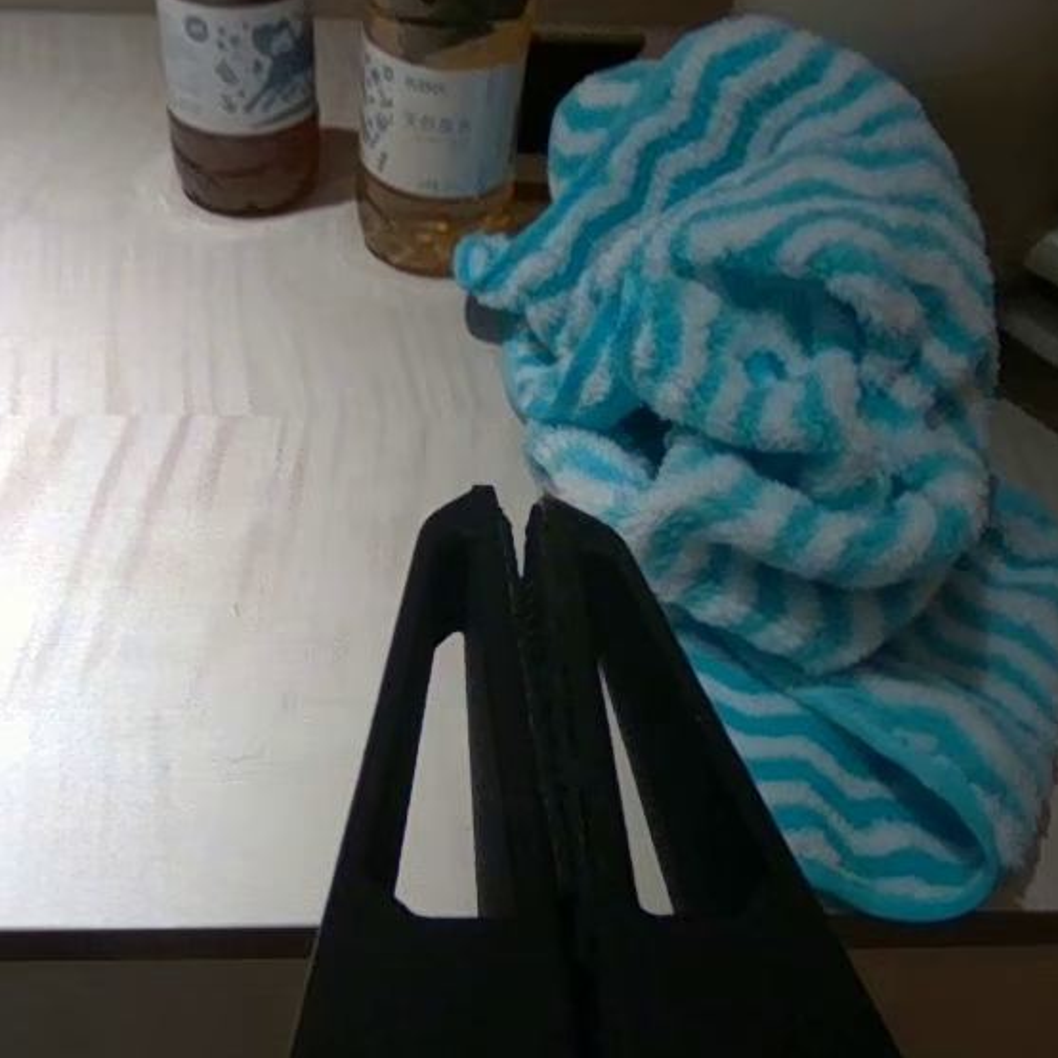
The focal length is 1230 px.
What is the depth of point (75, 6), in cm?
65.7
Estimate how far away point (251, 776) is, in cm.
35.3
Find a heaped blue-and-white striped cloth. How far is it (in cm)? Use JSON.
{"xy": [743, 287], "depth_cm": 35.5}
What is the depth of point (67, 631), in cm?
38.6
